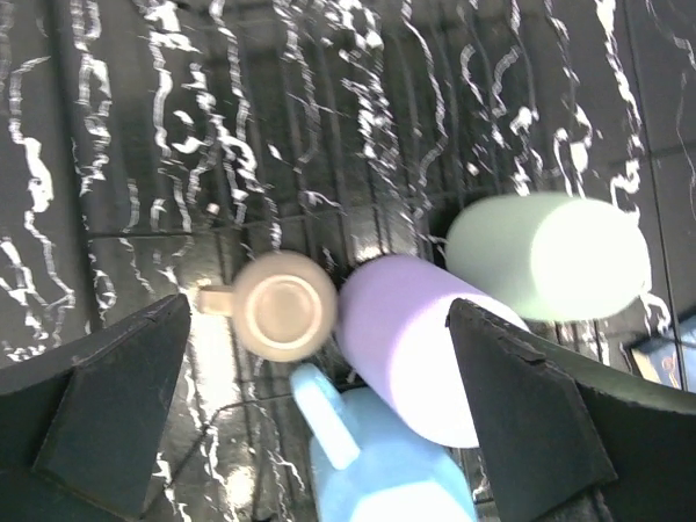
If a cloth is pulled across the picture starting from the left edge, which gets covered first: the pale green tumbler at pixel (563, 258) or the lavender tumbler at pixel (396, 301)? the lavender tumbler
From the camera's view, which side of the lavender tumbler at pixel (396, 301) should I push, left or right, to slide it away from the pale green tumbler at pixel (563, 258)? right
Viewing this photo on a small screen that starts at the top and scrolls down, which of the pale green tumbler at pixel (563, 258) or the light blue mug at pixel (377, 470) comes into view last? the light blue mug
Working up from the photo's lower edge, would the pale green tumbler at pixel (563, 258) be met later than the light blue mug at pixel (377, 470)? yes
